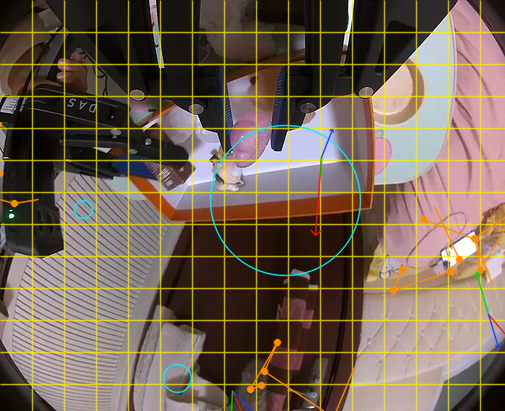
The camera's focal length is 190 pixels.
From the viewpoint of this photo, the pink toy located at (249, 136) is 100 mm away.
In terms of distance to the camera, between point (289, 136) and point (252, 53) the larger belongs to point (289, 136).
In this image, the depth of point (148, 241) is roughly 711 mm.
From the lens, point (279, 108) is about 79 mm away.
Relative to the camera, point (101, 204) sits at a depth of 509 mm.
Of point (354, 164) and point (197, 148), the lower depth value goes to point (354, 164).
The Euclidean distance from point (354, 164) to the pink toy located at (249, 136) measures 130 mm.
